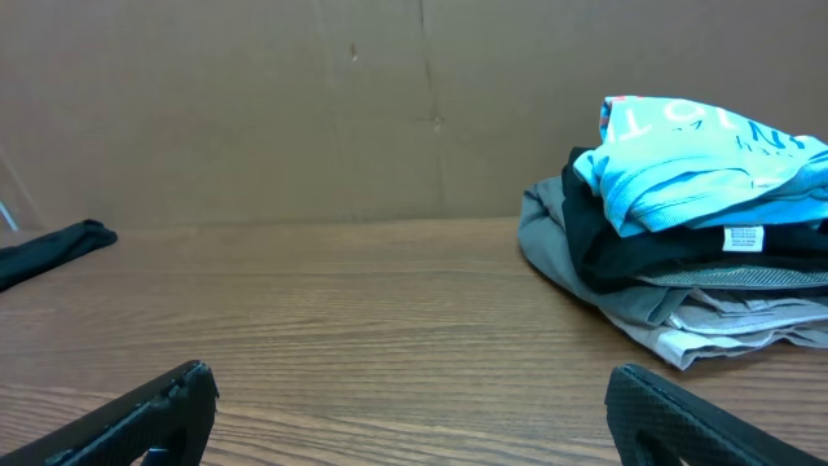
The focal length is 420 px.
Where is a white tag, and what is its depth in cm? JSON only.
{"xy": [743, 237], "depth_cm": 29.8}
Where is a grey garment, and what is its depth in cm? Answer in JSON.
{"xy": [642, 304], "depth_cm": 32.8}
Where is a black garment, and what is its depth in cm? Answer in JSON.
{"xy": [32, 258], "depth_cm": 64.5}
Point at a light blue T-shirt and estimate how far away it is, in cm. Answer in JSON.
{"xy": [691, 167], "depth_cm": 32.0}
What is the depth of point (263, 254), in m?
0.61
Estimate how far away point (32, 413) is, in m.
0.37
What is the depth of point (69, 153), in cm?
74.8
